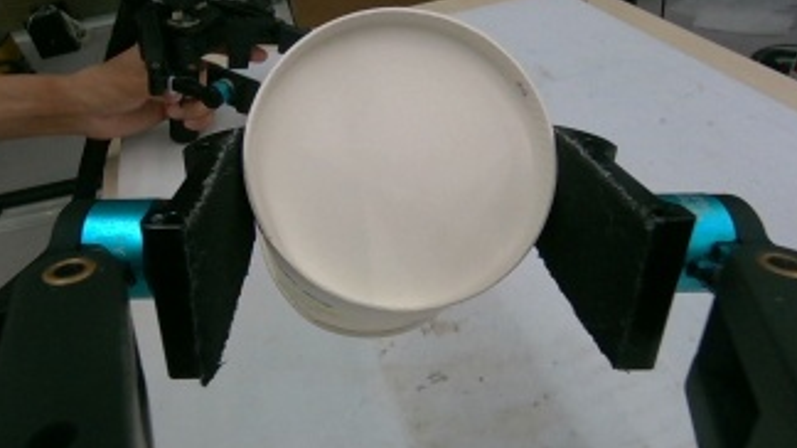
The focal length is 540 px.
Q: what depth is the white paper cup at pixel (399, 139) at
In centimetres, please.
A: approx. 9.8 centimetres
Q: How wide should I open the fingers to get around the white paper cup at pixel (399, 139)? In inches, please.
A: approx. 2.2 inches
